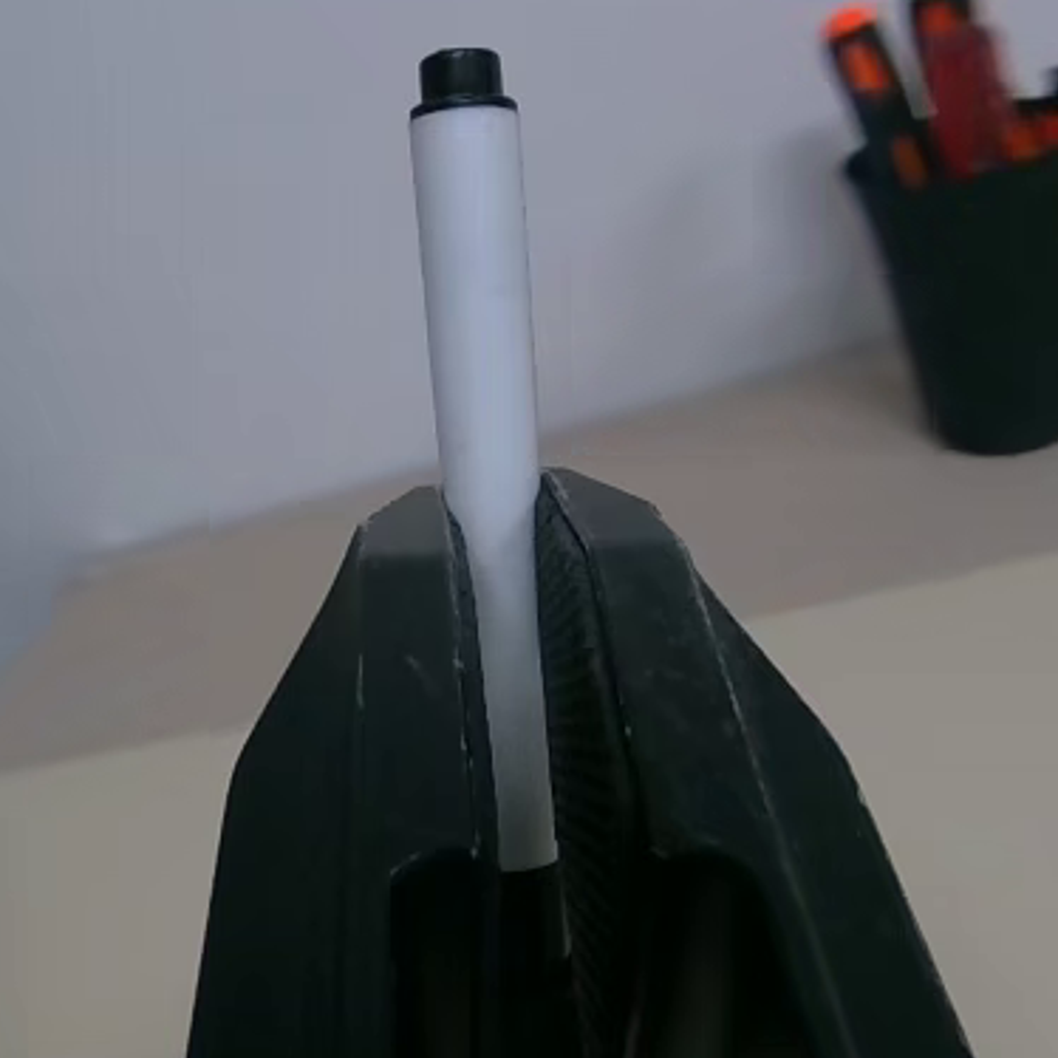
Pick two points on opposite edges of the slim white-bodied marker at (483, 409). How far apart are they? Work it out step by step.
True span ~ 6.5 cm
Edges: (463, 100), (514, 871)
Apparent span = sqrt((514 - 463)**2 + (871 - 100)**2) = 773 px
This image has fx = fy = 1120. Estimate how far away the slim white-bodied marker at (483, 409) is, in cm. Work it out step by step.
Depth = focal length * true span / apparent span = 1120 * 6.5 / 773 = 9.4 cm
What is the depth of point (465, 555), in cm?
8.7
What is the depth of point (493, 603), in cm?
9.3
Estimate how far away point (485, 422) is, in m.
0.10
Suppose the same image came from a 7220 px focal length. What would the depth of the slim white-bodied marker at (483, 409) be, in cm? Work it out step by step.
Depth = focal length * true span / apparent span = 7220 * 6.5 / 773 = 60.7 cm
